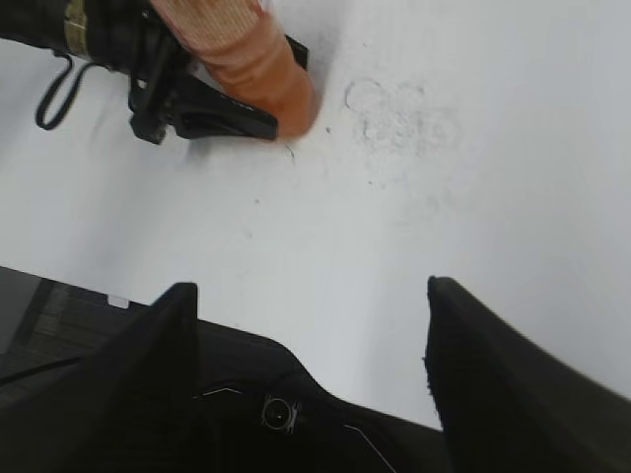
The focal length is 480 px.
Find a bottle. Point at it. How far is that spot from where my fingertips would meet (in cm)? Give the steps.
Where the fingertips would meet: at (313, 319), depth ≈ 12.1 cm
Bottle: at (235, 36), depth ≈ 27.0 cm
Ahead = object depth - fingertip depth = 27.0 - 12.1 = 14.9 cm
Right of the fingertips ≈ -4.5 cm
Down from the fingertips ≈ -12.6 cm
Total distance = √(ahead² + right² + down²) = √(14.9² + (-4.5)² + (-12.6)²) = 20.0 cm
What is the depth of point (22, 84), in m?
0.46
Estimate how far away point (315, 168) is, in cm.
36.6
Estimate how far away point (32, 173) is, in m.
0.43
